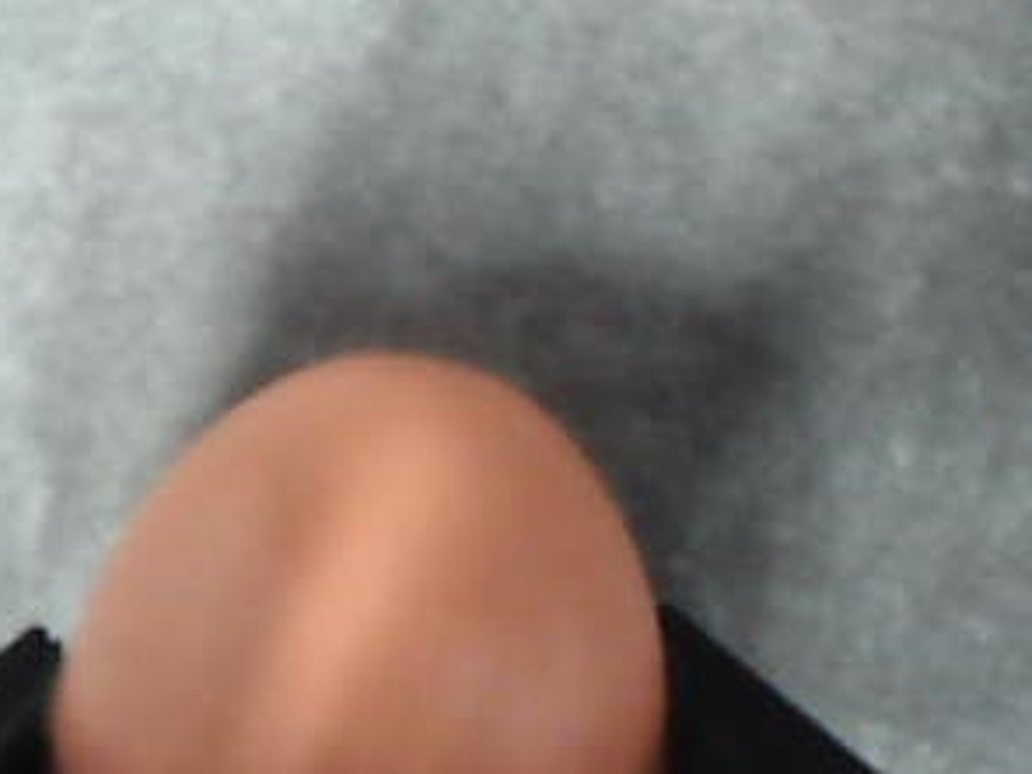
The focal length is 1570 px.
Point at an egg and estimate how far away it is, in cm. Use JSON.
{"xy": [358, 709], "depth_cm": 9.0}
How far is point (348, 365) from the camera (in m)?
0.11
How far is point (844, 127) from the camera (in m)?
0.12
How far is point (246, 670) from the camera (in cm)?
9.2
